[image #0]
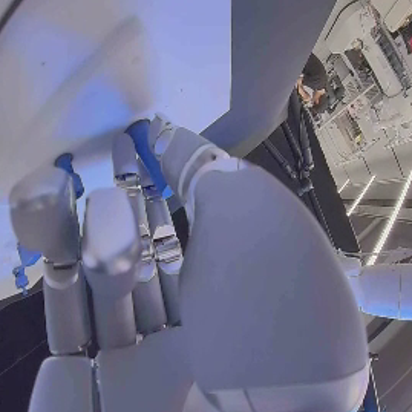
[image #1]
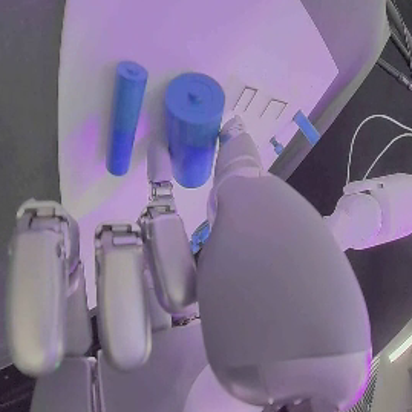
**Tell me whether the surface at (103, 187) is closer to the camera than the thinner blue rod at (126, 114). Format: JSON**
{"value": false}

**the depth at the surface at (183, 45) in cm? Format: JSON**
{"value_cm": 9.3}

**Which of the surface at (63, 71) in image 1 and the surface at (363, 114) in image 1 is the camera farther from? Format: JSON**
{"value": "surface at (363, 114) in image 1"}

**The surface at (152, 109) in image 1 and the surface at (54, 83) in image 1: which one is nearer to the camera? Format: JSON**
{"value": "surface at (54, 83) in image 1"}

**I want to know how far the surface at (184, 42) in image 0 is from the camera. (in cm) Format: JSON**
{"value_cm": 9.9}

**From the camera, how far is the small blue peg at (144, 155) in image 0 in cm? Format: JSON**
{"value_cm": 12.2}

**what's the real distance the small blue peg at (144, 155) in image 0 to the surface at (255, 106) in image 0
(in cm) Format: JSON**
{"value_cm": 21.5}

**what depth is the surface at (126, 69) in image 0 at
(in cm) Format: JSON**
{"value_cm": 8.9}

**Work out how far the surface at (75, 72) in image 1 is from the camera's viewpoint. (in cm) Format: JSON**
{"value_cm": 6.8}

